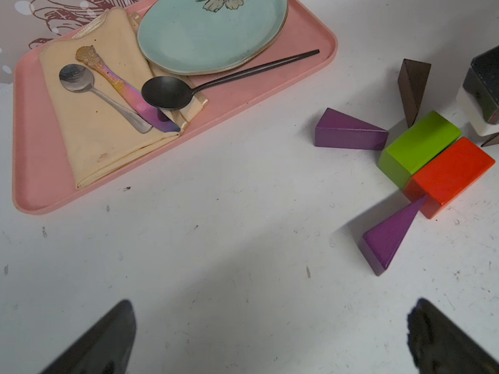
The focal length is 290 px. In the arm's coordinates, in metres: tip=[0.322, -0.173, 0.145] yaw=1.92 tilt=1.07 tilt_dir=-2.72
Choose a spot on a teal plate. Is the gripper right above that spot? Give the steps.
Teal plate: pixel (217, 20)
Where the gripper would land: (294, 336)
Error right in the image ≈ -0.088 m
Error up in the image ≈ 0.345 m
Image right, in the arm's axes = (cos(yaw), sin(yaw)) = (cos(1.92), sin(1.92)) = (-0.342, 0.940)
Image up, in the arm's axes = (-sin(yaw), cos(yaw)) = (-0.940, -0.342)
Move = error right × image right + error up × image up = -0.088 × (-0.342, 0.940) + 0.345 × (-0.940, -0.342) = (-0.294, -0.201) m
Goal = tip + move = (0.322, -0.173) + (-0.294, -0.201) = (0.028, -0.374) m
Distance to move = √((-0.294)² + (-0.201)²) = 0.356 m
Lined up (within 0.02 m)? 0.356 ≥ 0.02, so no
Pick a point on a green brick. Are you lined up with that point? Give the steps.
Green brick: pixel (431, 135)
Where the gripper would land: (294, 336)
Error right in the image ≈ 0.123 m
Error up in the image ≈ 0.132 m
Image right, in the arm's axes = (cos(yaw), sin(yaw)) = (cos(1.92), sin(1.92)) = (-0.342, 0.940)
Image up, in the arm's axes = (-sin(yaw), cos(yaw)) = (-0.940, -0.342)
Move = error right × image right + error up × image up = 0.123 × (-0.342, 0.940) + 0.132 × (-0.940, -0.342) = (-0.166, 0.070) m
Goal = tip + move = (0.322, -0.173) + (-0.166, 0.070) = (0.156, -0.103) m
Distance to move = √((-0.166)² + 0.070²) = 0.180 m
Lined up (within 0.02 m)? 0.180 ≥ 0.02, so no
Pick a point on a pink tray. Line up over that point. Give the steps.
Pink tray: pixel (45, 189)
Where the gripper would land: (294, 336)
Error right in the image ≈ -0.252 m
Error up in the image ≈ 0.123 m
Image right, in the arm's axes = (cos(yaw), sin(yaw)) = (cos(1.92), sin(1.92)) = (-0.342, 0.940)
Image up, in the arm's axes = (-sin(yaw), cos(yaw)) = (-0.940, -0.342)
Move = error right × image right + error up × image up = -0.252 × (-0.342, 0.940) + 0.123 × (-0.940, -0.342) = (-0.029, -0.279) m
Goal = tip + move = (0.322, -0.173) + (-0.029, -0.279) = (0.293, -0.452) m
Distance to move = √((-0.029)² + (-0.279)²) = 0.281 m
Already lined up (within 0.02 m)? 0.281 ≥ 0.02, so no
